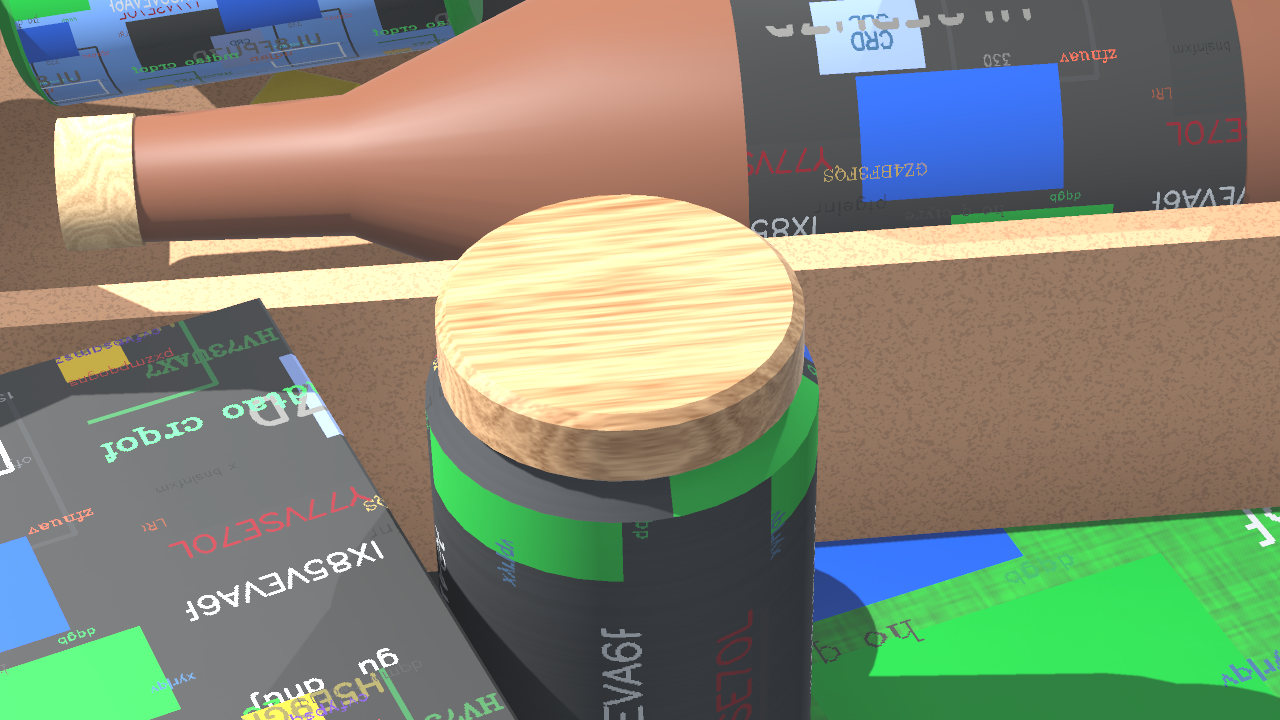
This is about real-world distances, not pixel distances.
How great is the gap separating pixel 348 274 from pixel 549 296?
0.101 metres

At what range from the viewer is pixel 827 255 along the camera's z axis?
640 mm

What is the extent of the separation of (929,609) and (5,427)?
7.90 inches

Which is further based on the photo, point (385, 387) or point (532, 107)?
point (532, 107)

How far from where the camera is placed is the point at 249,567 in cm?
55.3

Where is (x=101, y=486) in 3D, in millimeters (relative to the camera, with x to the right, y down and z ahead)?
(-96, 23, 569)

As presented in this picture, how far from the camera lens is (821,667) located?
65.6cm

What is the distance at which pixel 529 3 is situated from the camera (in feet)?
2.341

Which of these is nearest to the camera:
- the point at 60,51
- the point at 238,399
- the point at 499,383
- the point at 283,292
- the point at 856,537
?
the point at 499,383

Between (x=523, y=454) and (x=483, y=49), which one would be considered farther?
(x=483, y=49)

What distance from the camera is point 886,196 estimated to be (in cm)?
69.6

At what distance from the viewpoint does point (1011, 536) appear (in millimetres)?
685

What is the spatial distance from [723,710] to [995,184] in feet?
0.576

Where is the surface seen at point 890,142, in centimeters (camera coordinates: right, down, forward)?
(5.4, -4.7, 69.2)

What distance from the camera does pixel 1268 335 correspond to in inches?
25.94

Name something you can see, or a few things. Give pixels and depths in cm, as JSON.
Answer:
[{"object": "bottle", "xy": [720, 124], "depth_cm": 69.0}]

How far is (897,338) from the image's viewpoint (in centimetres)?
65.0

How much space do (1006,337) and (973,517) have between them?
5.0 cm
